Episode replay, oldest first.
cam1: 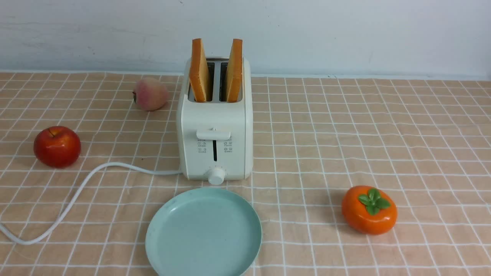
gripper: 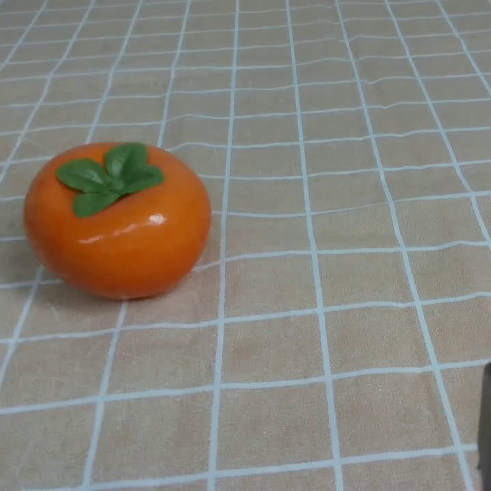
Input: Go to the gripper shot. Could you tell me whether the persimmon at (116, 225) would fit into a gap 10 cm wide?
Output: yes
